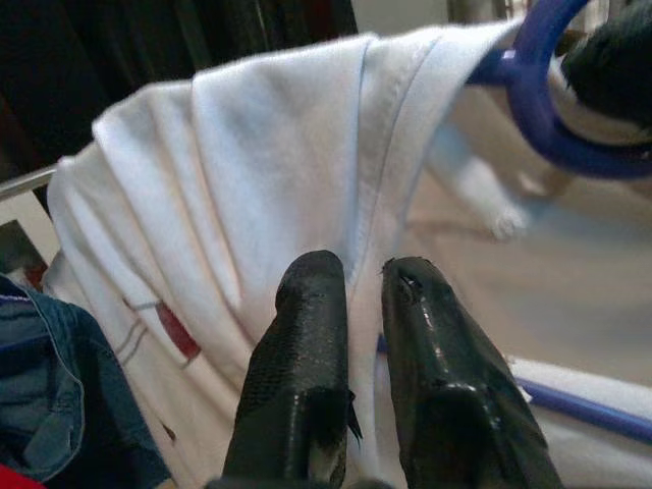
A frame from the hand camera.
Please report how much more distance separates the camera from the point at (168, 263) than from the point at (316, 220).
3.3 centimetres
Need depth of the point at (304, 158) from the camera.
11.1 centimetres
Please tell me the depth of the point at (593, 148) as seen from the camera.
9.7 centimetres
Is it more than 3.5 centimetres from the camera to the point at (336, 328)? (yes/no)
yes
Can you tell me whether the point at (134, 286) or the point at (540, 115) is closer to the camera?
the point at (540, 115)
